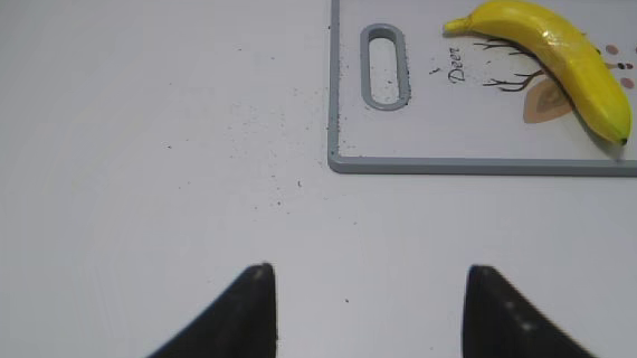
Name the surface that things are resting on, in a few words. A plain, whitish flat surface
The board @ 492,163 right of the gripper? yes
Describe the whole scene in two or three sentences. A yellow banana lies on a white board with a grey rim and a grey-edged handle slot, partly covering a picture of a deer with the word "Deer" beside it. The board sits at the upper right of a pale surface scattered with small dark specks. Two dark gripper fingers reach in from the bottom edge.
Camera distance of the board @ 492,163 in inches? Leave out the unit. 16.2
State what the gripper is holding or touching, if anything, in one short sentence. The gripper is open and isn't holding anything.
